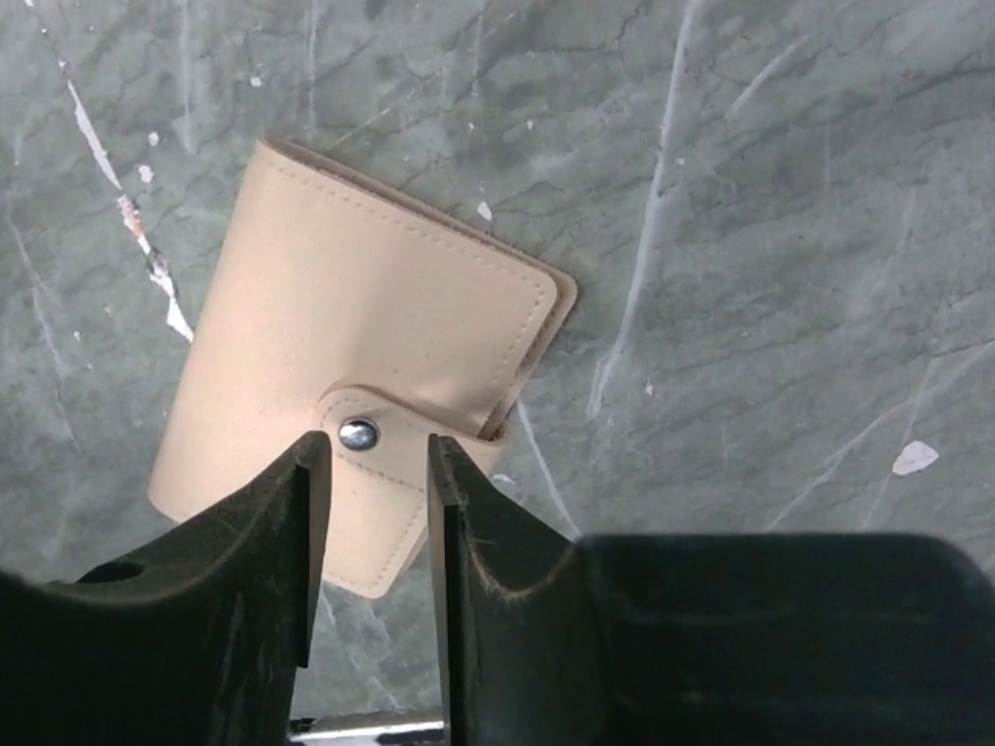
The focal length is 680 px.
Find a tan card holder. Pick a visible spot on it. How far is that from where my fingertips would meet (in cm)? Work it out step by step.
Where the fingertips would meet: pixel (377, 454), depth ≈ 14.9 cm
Tan card holder: pixel (380, 319), depth ≈ 15.8 cm
Ahead = object depth − fingertip depth = 15.8 − 14.9 = 0.9 cm
Right of the fingertips ≈ 0.0 cm
Down from the fingertips ≈ -3.0 cm
Distance = √(ahead² + right² + down²) = √(0.9² + 0.0² + (-3.0)²) = 3.1 cm
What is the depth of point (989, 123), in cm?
13.4
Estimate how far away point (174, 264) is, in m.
0.172
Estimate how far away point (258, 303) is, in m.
0.162
